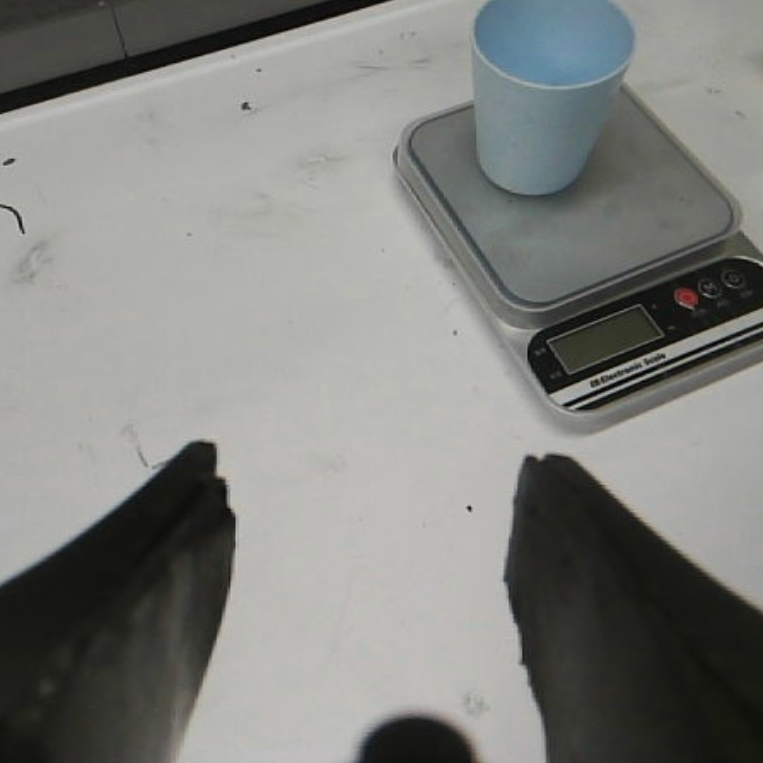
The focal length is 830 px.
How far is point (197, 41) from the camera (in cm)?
56.9
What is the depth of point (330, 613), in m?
0.357
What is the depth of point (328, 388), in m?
0.420
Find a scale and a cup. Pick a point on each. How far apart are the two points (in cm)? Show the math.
Scale: pixel (625, 285), depth ≈ 41.9 cm
Cup: pixel (552, 45), depth ≈ 42.3 cm
Offset in the image plane ≈ 12.6 cm
Depth offset = 42.3 − 41.9 = 0.4 cm
Distance = √(offset in the image plane² + depth offset²) = √(12.6² + 0.4²) = 12.6 cm
